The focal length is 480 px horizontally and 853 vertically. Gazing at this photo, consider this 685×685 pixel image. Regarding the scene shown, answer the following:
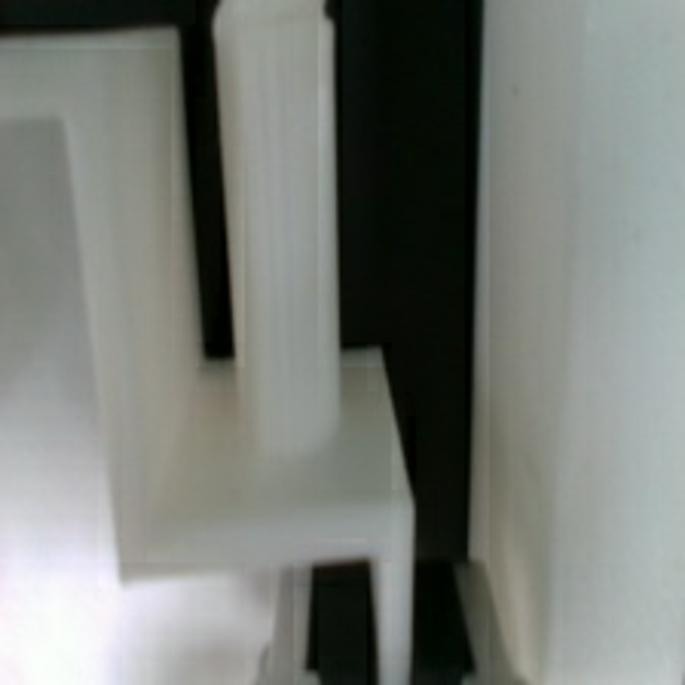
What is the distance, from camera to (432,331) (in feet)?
0.26

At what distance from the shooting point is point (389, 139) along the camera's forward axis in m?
0.07

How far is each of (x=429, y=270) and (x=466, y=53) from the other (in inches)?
0.76

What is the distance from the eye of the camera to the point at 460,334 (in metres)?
0.08

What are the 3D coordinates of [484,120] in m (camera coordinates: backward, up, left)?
(-0.074, 0.019, -0.021)

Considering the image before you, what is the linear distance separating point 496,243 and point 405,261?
14 mm

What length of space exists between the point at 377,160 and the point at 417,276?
0.01 meters

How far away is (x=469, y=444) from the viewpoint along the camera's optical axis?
0.274ft

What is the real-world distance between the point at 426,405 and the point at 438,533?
0.046ft

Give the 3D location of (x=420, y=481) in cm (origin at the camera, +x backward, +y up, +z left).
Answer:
(-8.4, -1.4, -1.3)

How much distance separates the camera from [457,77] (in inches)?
2.88

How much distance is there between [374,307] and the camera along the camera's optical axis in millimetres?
79

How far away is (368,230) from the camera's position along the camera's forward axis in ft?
0.25

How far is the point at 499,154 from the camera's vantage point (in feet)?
0.24

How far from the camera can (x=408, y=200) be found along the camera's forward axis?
3.00 inches

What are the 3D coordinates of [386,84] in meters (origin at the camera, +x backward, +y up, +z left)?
(-0.073, 0.021, -0.006)
